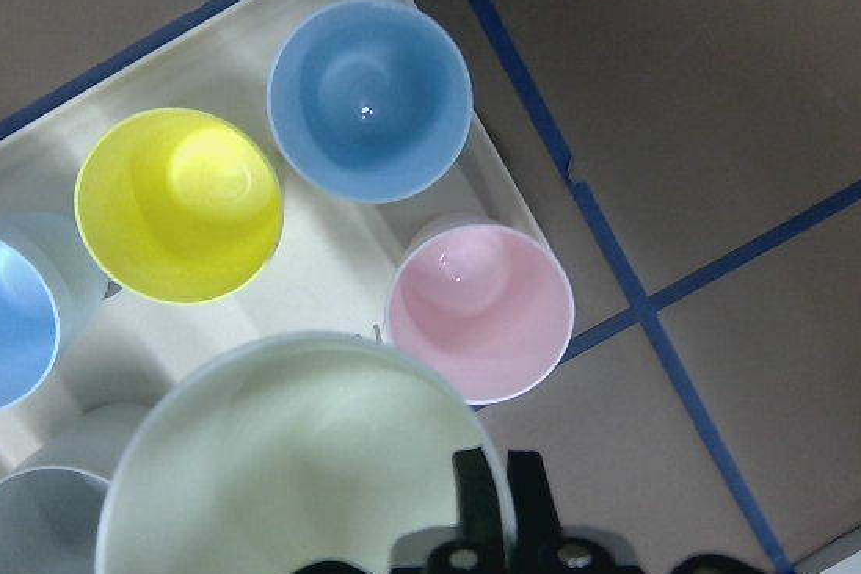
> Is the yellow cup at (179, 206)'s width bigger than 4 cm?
yes
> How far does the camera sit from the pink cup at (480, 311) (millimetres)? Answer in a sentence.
The pink cup at (480, 311) has a depth from the camera of 363 mm.
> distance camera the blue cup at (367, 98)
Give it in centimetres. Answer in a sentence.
The blue cup at (367, 98) is at a depth of 35.0 cm.
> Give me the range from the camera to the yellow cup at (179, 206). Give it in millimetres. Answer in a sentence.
The range from the camera to the yellow cup at (179, 206) is 349 mm.
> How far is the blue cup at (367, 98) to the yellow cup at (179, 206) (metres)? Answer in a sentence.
Measured point to point, the blue cup at (367, 98) and the yellow cup at (179, 206) are 0.104 m apart.
